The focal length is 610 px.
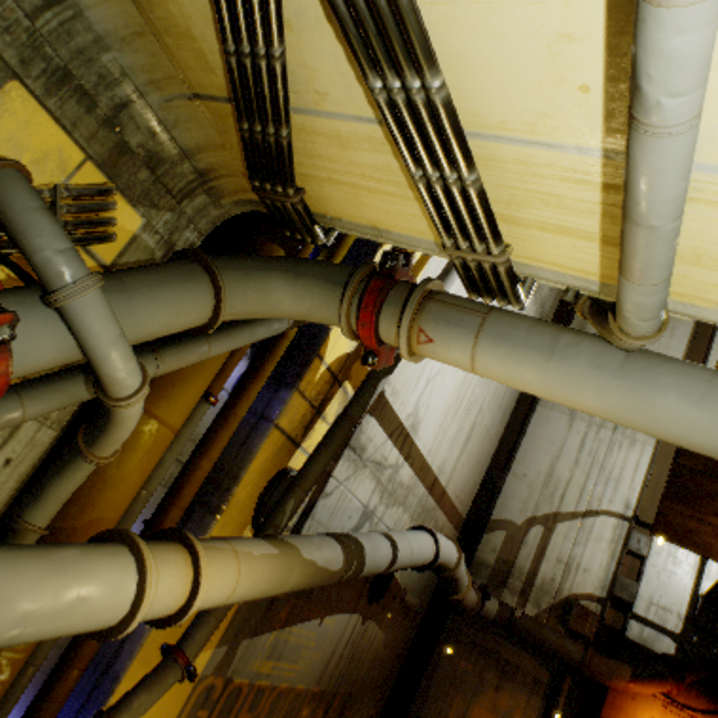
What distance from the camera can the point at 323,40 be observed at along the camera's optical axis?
9.55ft

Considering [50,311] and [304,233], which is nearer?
[50,311]

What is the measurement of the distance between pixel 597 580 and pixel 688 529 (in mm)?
4405

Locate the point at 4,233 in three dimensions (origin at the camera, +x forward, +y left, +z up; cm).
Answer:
(358, 212, 76)

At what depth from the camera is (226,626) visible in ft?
24.1

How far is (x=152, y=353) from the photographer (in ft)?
14.8

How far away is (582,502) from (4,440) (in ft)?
43.5

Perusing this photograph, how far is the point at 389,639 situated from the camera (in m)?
12.8

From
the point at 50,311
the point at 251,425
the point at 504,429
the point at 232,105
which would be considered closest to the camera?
the point at 50,311

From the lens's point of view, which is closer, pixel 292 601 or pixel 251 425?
pixel 251 425

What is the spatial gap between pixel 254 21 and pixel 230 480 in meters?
4.89

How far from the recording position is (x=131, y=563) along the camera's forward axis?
12.9ft

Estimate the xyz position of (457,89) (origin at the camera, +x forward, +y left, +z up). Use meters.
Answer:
(2.77, -0.47, 1.29)

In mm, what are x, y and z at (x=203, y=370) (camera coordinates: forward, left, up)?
(5175, 1315, -70)

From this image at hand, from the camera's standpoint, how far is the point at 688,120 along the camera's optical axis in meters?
2.07

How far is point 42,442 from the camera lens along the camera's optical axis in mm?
4417

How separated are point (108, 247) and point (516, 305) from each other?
2.89m

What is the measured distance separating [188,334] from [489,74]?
3.18 m

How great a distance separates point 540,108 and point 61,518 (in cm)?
425

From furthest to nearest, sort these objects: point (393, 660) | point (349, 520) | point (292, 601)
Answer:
1. point (393, 660)
2. point (349, 520)
3. point (292, 601)

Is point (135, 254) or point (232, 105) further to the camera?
point (135, 254)

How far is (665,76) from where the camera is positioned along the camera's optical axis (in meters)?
1.91

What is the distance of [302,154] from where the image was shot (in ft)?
12.9
